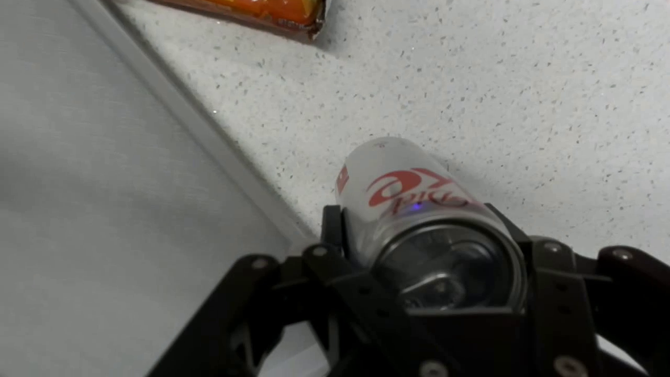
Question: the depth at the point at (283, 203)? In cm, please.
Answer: 26.1 centimetres

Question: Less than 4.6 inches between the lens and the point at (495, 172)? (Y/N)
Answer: N

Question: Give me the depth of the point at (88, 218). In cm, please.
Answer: 26.1 centimetres

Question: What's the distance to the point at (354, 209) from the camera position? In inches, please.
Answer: 5.6 inches

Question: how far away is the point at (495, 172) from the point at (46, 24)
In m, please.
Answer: 0.286 metres

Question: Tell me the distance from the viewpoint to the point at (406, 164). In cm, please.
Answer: 14.9 centimetres

